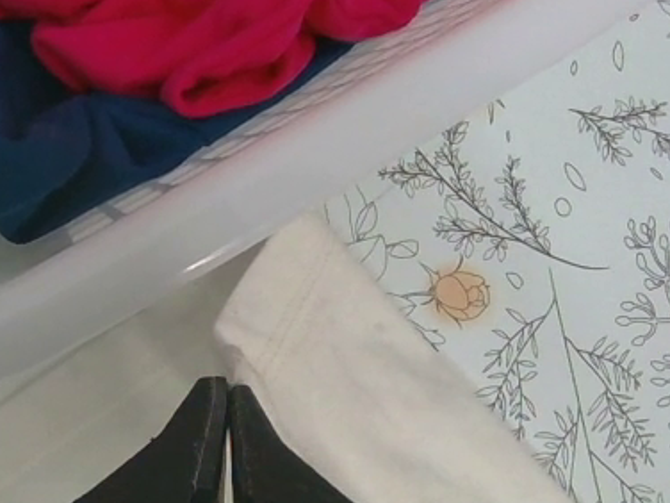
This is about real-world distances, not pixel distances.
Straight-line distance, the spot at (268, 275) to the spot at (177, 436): 10.3 centimetres.
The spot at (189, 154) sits 15.4 centimetres from the camera.
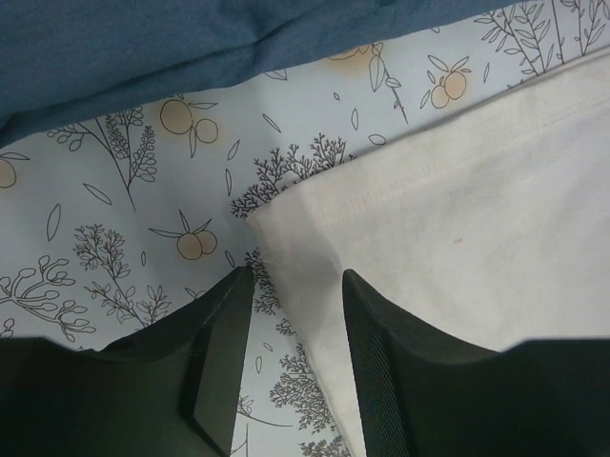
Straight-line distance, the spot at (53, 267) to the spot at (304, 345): 10.4 centimetres.
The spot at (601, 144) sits 16.9 centimetres from the camera.
